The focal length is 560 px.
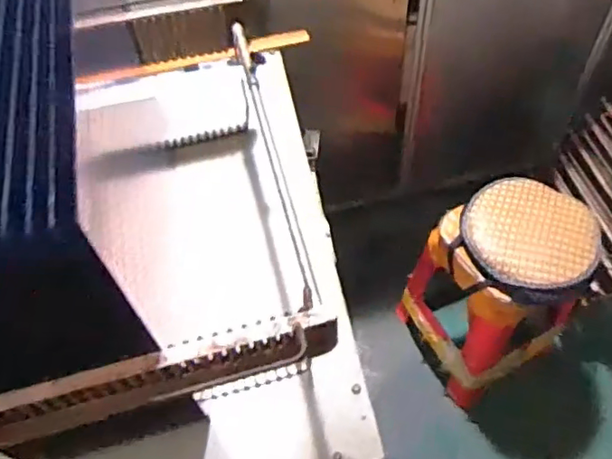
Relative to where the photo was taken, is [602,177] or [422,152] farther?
[422,152]

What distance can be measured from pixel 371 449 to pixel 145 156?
54.5 cm

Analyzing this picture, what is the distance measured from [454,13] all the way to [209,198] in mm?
846

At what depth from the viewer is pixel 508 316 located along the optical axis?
3.856 ft

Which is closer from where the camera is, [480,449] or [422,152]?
[480,449]

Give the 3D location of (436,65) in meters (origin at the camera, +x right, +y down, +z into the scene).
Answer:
(0.332, -0.418, 1.406)

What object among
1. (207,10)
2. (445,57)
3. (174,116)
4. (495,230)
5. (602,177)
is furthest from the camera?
(445,57)

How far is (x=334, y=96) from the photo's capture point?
1.202 m

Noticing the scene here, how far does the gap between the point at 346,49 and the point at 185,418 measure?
0.781m

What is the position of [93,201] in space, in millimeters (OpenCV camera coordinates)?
(-299, -39, 815)

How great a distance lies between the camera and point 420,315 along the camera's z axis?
1.374 metres

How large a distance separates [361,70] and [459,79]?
0.374 metres

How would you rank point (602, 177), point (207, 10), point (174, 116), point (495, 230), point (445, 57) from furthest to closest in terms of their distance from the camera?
point (445, 57) > point (602, 177) > point (495, 230) > point (174, 116) > point (207, 10)

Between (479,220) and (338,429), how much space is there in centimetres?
62.5

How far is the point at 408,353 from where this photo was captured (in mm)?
1444

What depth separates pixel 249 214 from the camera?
2.783 ft

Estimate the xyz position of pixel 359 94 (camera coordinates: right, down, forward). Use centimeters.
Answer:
(11.7, -29.4, 121.1)

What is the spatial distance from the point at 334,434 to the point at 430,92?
1026 millimetres

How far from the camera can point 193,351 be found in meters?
0.511

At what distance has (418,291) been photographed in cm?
138.8

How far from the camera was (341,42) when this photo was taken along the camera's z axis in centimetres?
113.8

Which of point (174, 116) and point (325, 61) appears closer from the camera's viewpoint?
point (174, 116)

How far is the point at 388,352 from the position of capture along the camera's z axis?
1.462 meters
